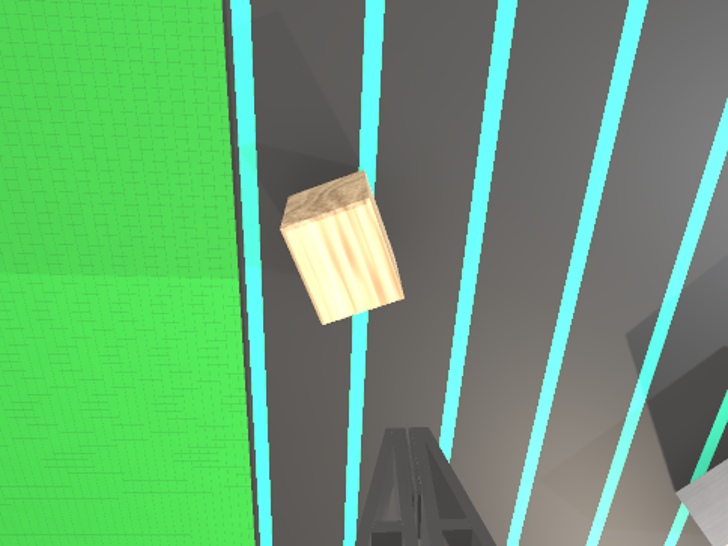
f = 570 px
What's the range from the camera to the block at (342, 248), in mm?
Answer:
219 mm
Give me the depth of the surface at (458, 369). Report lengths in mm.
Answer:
298 mm
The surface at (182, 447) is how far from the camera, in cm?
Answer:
122.6 cm
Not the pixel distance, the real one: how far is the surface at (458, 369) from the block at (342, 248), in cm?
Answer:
11.5 cm
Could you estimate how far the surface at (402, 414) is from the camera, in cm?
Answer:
30.9 cm
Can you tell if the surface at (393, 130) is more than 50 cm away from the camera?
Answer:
No
